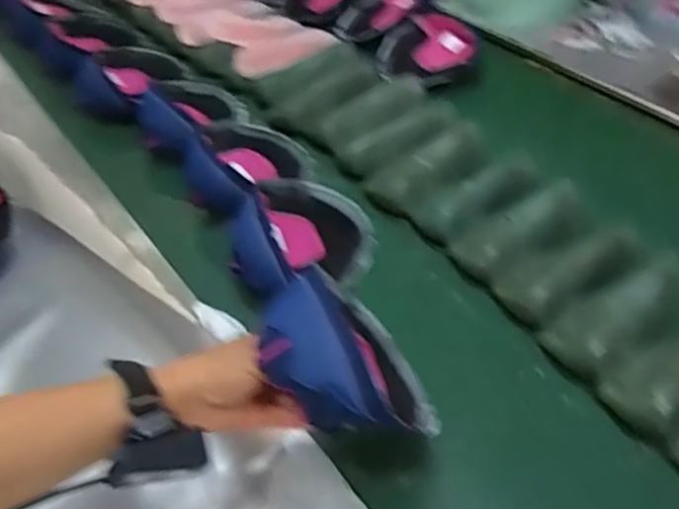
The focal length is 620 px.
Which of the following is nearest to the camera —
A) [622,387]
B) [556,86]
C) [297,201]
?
[622,387]

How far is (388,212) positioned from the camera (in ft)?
2.927

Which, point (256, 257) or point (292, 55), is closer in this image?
point (256, 257)

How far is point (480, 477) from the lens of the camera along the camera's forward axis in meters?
0.600

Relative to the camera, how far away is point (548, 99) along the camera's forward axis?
1.075 metres

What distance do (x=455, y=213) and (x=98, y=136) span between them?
1.998ft

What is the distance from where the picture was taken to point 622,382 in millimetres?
660

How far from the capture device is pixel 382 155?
924mm

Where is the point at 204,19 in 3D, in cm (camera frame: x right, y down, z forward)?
(-26.4, -45.5, 122.6)

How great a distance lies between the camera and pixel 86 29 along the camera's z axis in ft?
4.135

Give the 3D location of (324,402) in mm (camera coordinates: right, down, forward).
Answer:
(-12, 114, 472)

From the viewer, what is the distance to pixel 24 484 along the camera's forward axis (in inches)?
15.53

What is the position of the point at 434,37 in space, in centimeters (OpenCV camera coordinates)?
(17.4, -40.1, 117.3)

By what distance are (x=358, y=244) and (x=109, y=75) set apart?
573 millimetres

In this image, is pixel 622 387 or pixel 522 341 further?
pixel 522 341

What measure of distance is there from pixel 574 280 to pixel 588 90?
515mm

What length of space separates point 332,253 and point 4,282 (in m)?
0.408

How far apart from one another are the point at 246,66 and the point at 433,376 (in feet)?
2.320

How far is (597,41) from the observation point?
1.174m

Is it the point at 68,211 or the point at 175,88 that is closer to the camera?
the point at 68,211

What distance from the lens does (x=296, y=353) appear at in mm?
487

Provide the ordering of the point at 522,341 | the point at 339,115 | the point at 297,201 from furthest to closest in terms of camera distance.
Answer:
the point at 339,115, the point at 297,201, the point at 522,341

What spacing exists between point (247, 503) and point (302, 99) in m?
0.681
